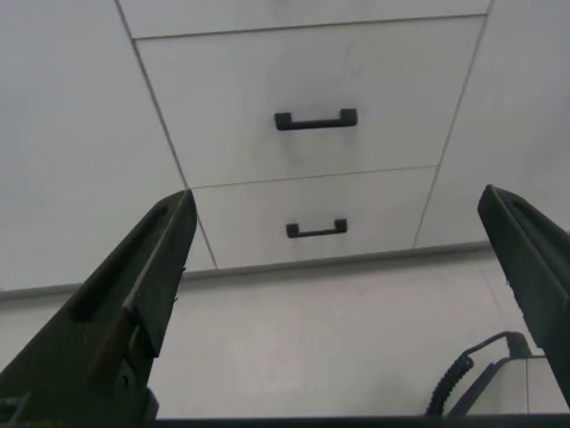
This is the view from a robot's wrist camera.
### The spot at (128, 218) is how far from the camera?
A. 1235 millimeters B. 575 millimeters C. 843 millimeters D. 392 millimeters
B.

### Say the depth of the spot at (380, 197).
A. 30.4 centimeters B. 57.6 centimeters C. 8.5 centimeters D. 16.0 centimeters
B.

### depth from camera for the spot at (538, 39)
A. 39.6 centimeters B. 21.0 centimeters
A.

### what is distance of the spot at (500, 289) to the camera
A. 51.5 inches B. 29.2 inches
B.

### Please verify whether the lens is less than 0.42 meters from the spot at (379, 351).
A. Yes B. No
B.

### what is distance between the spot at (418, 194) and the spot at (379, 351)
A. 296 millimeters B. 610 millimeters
A.

